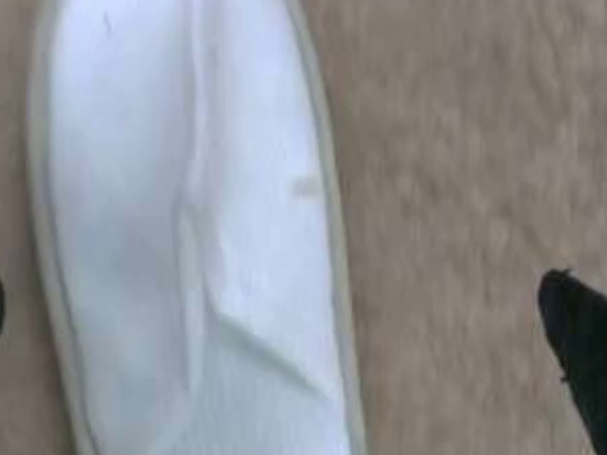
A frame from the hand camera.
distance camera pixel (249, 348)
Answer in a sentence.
From the viewpoint of this photo, pixel (249, 348) is 19.7cm away.
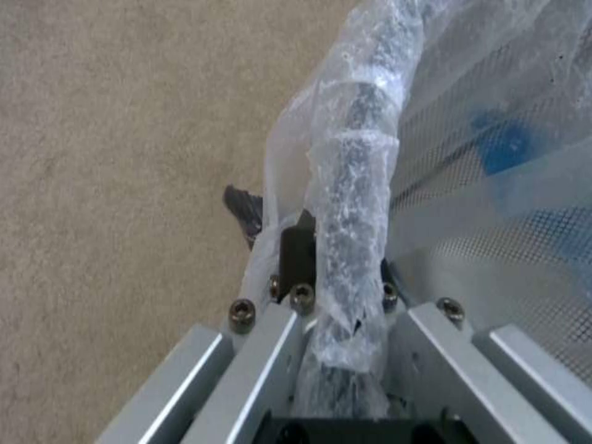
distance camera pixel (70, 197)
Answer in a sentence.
From the viewpoint of this photo, pixel (70, 197) is 34.4cm away.
